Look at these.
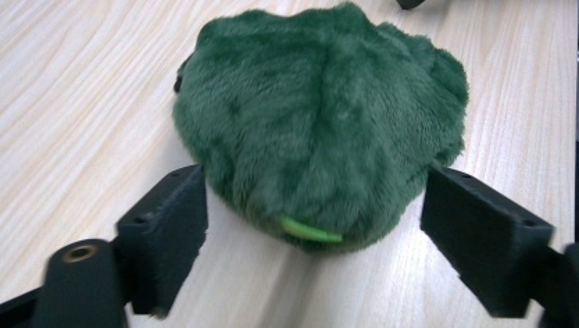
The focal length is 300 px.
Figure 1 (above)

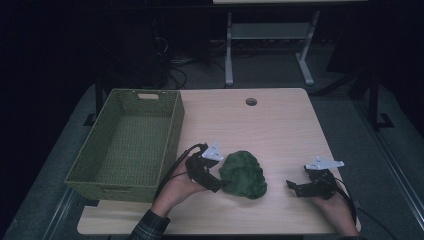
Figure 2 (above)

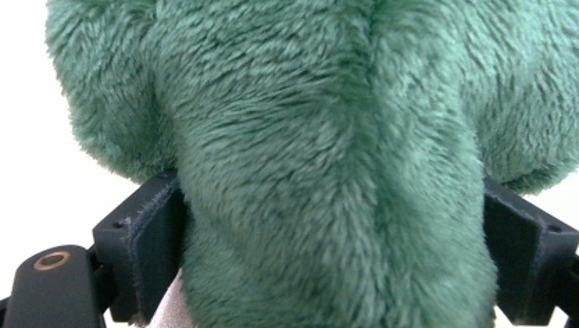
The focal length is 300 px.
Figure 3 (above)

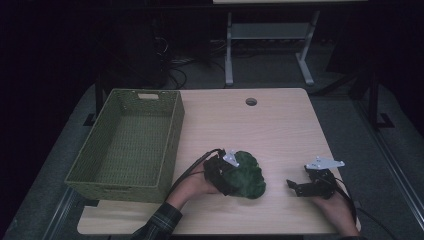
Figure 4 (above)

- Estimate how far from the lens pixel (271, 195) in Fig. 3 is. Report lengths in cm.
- 6.5 cm
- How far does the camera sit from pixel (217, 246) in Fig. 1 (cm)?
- 17.0 cm
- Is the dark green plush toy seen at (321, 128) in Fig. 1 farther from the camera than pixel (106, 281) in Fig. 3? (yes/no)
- yes
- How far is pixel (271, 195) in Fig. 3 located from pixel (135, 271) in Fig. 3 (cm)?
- 3.5 cm
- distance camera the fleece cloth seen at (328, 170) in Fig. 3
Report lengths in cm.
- 6.2 cm
